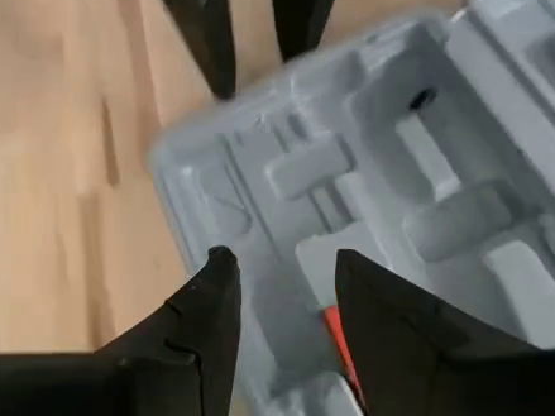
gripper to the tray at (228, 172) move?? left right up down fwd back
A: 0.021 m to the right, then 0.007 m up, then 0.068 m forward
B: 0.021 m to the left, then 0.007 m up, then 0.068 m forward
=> B
